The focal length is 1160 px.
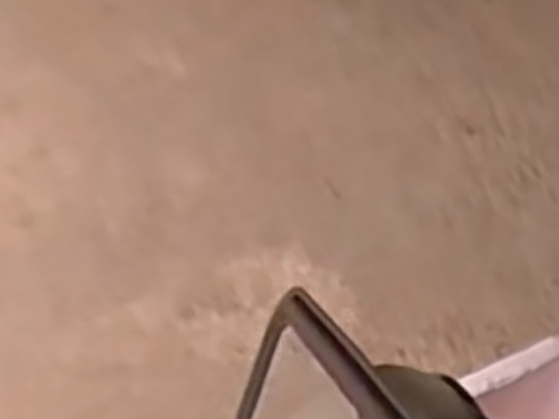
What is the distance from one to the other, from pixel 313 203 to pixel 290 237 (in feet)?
0.160

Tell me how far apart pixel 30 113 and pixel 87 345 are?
0.273 meters

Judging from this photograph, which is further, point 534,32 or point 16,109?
point 534,32

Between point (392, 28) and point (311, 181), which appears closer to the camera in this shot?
point (311, 181)

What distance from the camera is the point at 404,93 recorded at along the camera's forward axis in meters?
1.217

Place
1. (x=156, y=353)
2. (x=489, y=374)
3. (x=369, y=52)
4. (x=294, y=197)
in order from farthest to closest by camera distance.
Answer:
(x=369, y=52) → (x=294, y=197) → (x=156, y=353) → (x=489, y=374)

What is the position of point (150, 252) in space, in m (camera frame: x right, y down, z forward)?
(-0.119, 0.040, 1.078)

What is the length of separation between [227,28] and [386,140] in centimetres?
22.0

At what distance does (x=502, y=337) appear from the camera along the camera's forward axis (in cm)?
104.5

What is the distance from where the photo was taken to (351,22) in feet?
4.174

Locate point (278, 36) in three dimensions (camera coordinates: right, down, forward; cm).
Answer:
(-0.1, -18.6, 125.3)

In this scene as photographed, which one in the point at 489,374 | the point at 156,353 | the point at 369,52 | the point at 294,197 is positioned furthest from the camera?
the point at 369,52

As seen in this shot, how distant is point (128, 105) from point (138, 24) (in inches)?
4.56

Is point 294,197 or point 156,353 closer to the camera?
point 156,353

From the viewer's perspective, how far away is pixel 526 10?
129.6cm

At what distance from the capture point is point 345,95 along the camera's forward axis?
3.967ft

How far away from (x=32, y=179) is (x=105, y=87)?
0.139m

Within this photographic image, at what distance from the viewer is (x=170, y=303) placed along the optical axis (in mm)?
1051

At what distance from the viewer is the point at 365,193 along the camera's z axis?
1.134 m

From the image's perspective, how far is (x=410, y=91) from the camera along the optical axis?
122.0 centimetres

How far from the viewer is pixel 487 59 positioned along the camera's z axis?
1.252 meters

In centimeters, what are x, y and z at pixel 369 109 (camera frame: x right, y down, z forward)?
(9.2, -10.3, 119.9)

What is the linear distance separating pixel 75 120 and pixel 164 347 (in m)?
0.268
